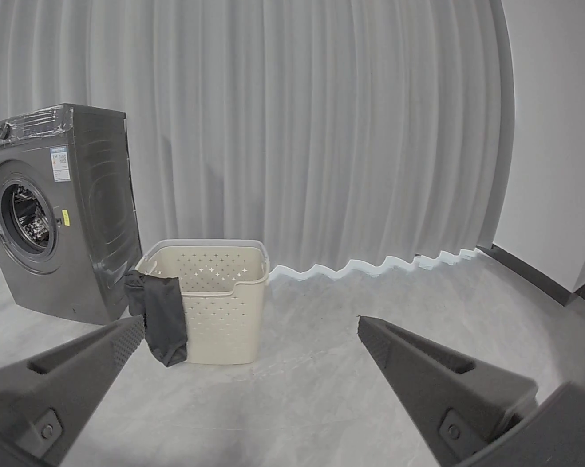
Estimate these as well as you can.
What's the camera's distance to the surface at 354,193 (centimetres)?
~109.1 cm.
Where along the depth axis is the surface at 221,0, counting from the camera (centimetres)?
~63.1 cm.
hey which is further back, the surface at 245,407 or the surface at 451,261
The surface at 451,261.
